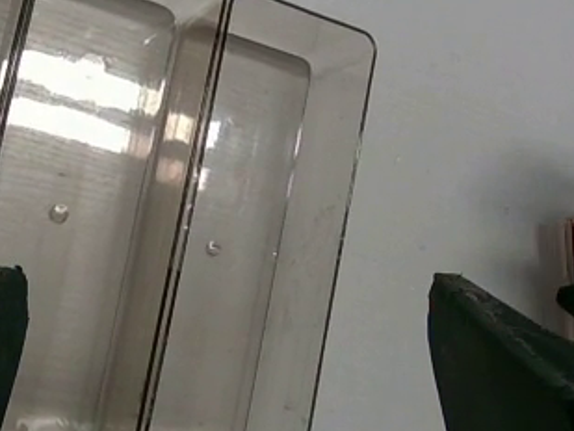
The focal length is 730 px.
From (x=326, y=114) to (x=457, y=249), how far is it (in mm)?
128

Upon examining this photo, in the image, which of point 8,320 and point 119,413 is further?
point 119,413

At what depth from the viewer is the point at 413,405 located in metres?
0.434

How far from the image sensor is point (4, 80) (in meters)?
0.303

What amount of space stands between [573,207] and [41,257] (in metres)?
0.346

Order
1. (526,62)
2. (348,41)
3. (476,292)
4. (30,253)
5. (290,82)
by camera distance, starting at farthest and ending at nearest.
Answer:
(526,62) → (290,82) → (348,41) → (30,253) → (476,292)

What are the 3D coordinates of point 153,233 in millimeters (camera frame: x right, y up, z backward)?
(-66, -9, -358)

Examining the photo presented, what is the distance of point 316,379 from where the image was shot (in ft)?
1.105

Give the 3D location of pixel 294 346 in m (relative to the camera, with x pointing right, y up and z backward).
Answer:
(0.003, -0.064, -0.360)

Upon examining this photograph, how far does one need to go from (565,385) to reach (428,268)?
13.96 inches

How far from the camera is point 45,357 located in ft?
1.097

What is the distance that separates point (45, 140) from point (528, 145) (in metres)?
0.304

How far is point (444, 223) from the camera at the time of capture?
17.52 inches

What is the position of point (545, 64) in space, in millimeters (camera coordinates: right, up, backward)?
(169, 100, -485)

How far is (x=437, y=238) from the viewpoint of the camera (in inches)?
17.43

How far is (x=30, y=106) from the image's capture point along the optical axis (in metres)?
0.332

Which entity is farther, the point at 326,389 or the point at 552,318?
the point at 552,318

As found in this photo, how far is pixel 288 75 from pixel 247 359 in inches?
6.04

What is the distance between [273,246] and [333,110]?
78mm

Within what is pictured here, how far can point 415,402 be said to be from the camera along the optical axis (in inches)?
17.10

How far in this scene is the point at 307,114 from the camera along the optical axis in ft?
1.311

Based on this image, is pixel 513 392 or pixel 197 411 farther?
pixel 197 411

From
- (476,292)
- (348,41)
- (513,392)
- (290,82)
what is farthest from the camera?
(290,82)
